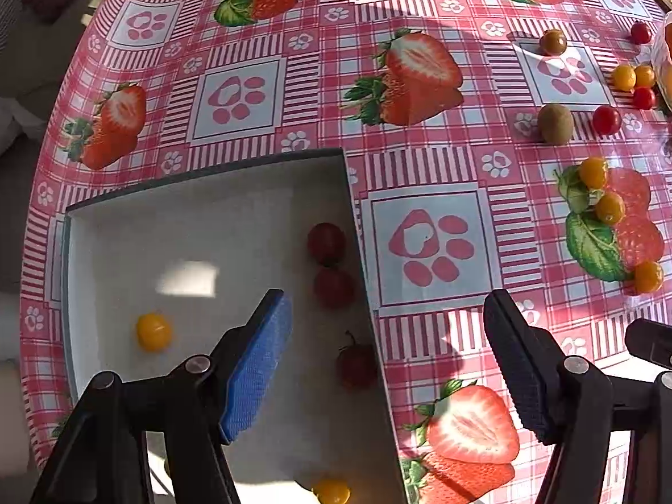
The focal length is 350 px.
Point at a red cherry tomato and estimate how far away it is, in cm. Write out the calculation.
Position in the image: (325, 239)
Edge pixels: (326, 222), (326, 265)
Span in pixels = 265 - 222 = 43 px
True span ≈ 2.3 cm
Depth = focal length · true span / span in pixels = 350 · 2.3 / 43 = 18.7 cm
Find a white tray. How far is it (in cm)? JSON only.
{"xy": [195, 250], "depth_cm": 19.8}
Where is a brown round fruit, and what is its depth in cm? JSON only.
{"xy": [555, 121], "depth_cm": 20.1}
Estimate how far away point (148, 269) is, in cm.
19.3
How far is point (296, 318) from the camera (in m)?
0.186
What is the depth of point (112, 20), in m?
0.239
